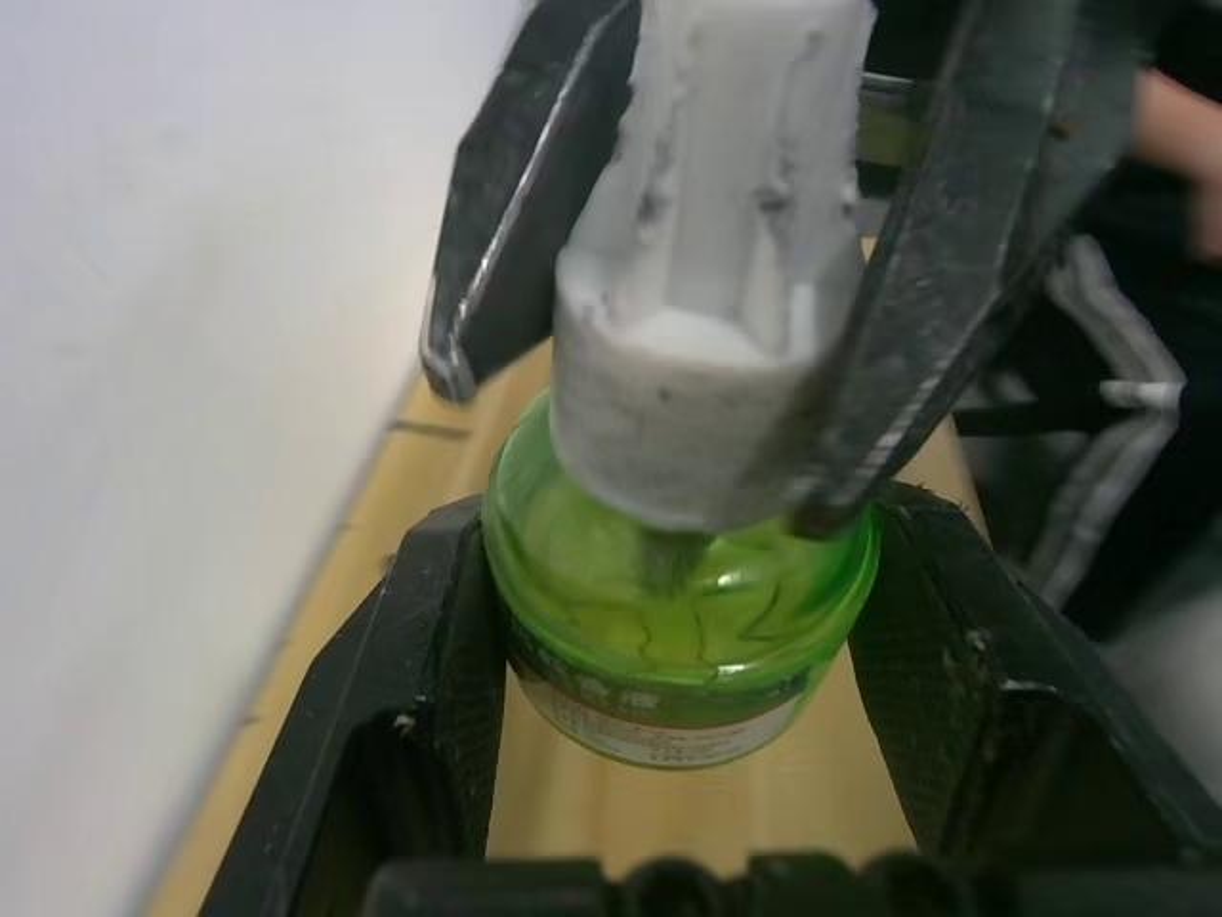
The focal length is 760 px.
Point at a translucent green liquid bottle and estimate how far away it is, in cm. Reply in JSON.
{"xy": [673, 650], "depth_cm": 6.9}
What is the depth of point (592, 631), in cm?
7.0
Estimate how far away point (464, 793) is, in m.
0.067
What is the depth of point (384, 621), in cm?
6.9
